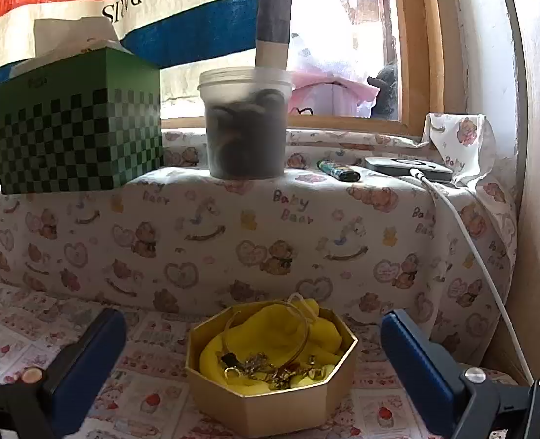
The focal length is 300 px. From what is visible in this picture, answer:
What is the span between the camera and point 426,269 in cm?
26.8

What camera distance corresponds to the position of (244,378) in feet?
0.65

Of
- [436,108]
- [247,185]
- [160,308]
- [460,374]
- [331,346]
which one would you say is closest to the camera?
[460,374]

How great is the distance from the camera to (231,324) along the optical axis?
0.26 metres

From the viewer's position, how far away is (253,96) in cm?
25.5

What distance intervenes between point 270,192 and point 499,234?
231 millimetres

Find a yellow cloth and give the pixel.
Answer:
(281, 335)

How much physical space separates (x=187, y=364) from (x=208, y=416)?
4.5cm

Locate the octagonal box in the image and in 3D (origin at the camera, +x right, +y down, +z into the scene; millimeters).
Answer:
(271, 379), at (2, 112, 191)

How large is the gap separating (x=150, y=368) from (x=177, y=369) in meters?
0.02

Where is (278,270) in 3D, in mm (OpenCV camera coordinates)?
(9, 48, 285)

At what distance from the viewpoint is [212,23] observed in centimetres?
26.5

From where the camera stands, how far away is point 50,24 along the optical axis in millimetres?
232

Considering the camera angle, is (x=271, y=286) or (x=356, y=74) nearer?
(x=271, y=286)

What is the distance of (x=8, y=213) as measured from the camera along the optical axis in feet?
0.91

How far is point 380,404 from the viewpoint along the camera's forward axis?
18.8cm

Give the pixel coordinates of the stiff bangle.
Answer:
(296, 310)

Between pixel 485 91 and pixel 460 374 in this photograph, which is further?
pixel 485 91

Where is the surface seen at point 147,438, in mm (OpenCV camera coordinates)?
(-80, 147, 149)

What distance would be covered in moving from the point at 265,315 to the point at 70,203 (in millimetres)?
234
